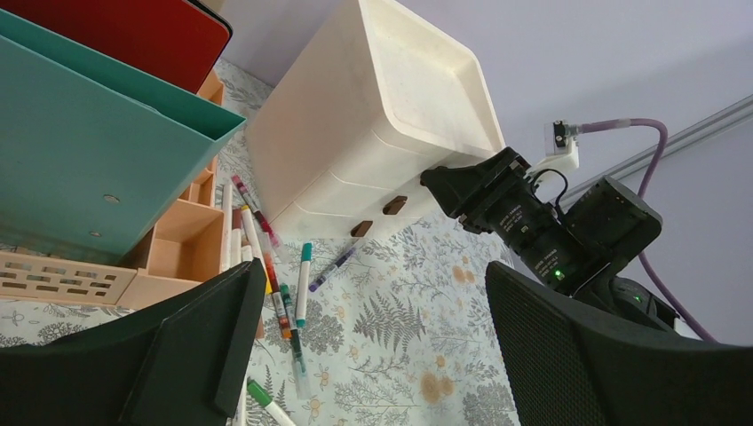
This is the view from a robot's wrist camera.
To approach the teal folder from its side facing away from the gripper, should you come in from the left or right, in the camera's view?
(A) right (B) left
B
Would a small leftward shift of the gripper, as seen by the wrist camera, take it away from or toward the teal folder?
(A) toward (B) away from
A
